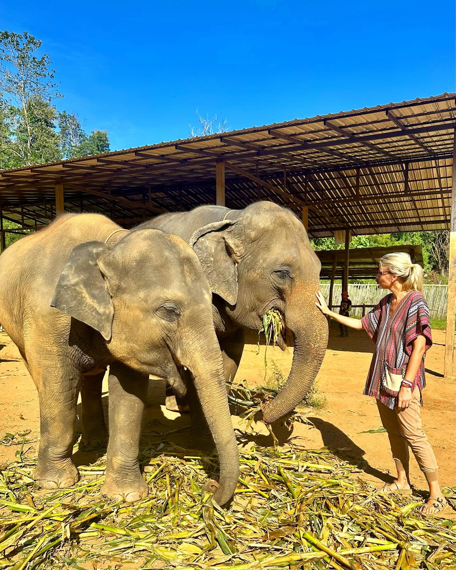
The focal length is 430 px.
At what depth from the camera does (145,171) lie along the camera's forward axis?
31.2 ft

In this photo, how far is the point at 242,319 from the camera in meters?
3.84

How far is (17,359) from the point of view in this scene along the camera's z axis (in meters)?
8.77

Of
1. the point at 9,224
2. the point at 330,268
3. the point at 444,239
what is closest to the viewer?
the point at 330,268

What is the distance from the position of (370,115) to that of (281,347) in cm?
412

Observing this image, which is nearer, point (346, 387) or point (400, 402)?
point (400, 402)

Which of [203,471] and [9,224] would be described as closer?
[203,471]

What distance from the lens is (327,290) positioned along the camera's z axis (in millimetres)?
19391

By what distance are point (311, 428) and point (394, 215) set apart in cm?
962

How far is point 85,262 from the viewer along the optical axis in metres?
2.65

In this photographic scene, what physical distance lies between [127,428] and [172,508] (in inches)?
23.6

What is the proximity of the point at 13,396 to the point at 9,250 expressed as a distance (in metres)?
3.08

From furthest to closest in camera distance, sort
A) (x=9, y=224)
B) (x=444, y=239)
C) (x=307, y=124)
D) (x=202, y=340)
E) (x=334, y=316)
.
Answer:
(x=444, y=239), (x=9, y=224), (x=307, y=124), (x=334, y=316), (x=202, y=340)

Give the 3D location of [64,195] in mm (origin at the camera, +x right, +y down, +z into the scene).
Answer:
(-5383, -2940, 14156)

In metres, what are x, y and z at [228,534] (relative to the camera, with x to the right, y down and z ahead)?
(0.00, 1.51, 2.59)

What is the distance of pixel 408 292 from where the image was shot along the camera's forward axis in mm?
3133

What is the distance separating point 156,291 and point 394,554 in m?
2.07

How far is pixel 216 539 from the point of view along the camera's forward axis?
255cm

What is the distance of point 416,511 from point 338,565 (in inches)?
37.6

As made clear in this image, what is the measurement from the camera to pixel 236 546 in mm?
2490

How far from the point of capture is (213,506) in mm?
2703

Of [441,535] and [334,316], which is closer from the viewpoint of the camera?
[441,535]

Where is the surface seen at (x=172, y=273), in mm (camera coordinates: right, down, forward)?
(-326, -70, 2529)
